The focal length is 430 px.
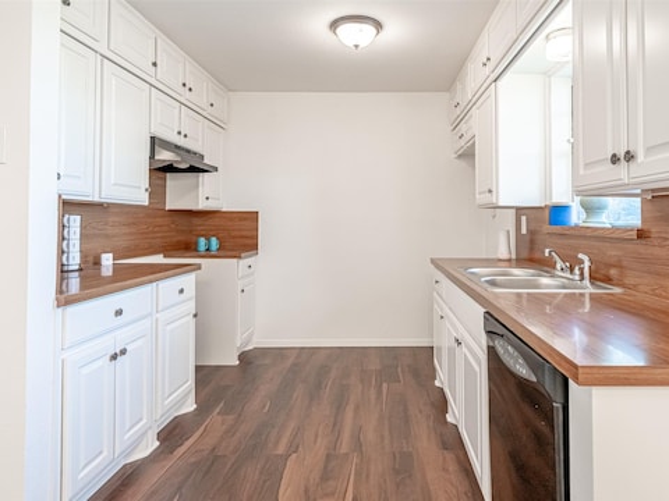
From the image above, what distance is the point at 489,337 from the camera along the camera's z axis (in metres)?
1.42

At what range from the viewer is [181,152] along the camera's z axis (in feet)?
9.85

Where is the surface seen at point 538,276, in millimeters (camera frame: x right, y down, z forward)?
(1053, 133, 2206)

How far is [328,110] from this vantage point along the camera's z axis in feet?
13.3

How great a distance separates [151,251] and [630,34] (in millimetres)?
3264

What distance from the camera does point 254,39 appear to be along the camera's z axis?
2.96 m

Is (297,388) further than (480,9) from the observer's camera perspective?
Yes

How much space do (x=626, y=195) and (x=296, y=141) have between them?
10.1 ft

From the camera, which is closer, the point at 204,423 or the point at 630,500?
the point at 630,500

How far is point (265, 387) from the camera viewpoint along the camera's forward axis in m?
3.06

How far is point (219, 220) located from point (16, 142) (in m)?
2.72

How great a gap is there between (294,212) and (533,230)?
213cm

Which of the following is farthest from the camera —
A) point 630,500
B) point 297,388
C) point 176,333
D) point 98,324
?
point 297,388

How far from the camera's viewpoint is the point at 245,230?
409 centimetres

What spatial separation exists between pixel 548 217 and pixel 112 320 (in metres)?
2.35

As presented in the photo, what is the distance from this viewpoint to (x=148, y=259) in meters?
3.26

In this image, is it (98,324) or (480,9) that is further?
(480,9)

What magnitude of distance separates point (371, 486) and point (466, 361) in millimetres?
683

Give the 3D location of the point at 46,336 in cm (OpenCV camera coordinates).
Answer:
(-97, 29, 148)

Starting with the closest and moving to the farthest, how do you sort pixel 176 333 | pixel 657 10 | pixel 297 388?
pixel 657 10 → pixel 176 333 → pixel 297 388

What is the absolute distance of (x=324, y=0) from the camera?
2.44m

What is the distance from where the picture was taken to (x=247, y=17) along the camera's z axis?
2.65 metres

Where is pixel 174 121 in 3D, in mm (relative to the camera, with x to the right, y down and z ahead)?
(-1123, -908, 3083)
